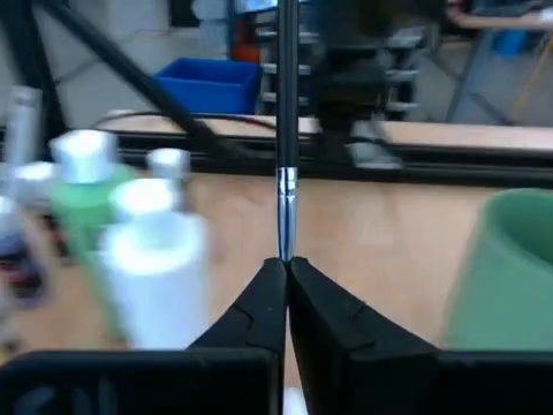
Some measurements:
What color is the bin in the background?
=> The bin in the background is blue.
Given pixel column 174, row 144 and pixel column 301, row 226, return the one farther from the camera.
=> pixel column 174, row 144
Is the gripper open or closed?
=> The gripper is closed.
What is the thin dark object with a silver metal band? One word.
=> Brush
How far into the scene is the thin brush at pixel column 286, row 128, counting from the camera (meters)? Just the number.
=> 0.108
Compute the norm of the vector from pixel column 392, row 225 to the thin brush at pixel column 286, row 128. Give it in meters. Just the number.
=> 0.335
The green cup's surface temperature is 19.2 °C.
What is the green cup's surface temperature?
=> 19.2 °C
